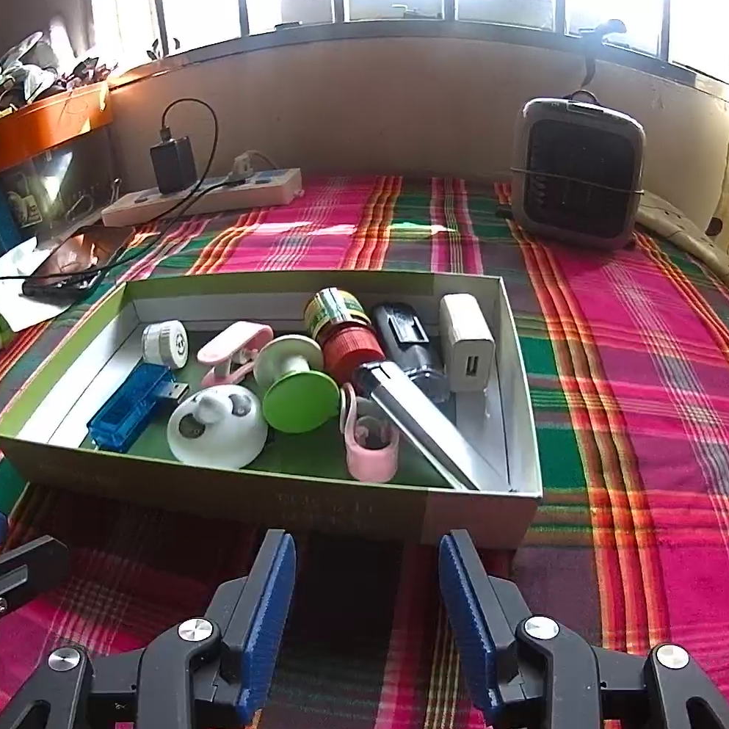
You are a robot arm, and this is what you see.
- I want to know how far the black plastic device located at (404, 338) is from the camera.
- 211 millimetres
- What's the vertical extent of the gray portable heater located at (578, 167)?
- 124 millimetres
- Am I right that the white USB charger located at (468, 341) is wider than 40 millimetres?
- No
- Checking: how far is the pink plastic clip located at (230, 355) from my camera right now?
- 208 millimetres
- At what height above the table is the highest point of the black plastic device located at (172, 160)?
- 86 millimetres
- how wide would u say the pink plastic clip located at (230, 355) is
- 26 millimetres
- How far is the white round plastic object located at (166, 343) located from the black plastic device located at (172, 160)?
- 359 millimetres
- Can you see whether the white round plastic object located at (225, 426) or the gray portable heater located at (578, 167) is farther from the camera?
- The gray portable heater
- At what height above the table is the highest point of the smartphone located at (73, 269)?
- 29 millimetres
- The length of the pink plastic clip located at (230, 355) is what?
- 44 millimetres
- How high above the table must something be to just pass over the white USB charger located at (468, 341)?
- 36 millimetres
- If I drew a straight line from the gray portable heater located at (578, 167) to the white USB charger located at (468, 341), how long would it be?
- 247 millimetres
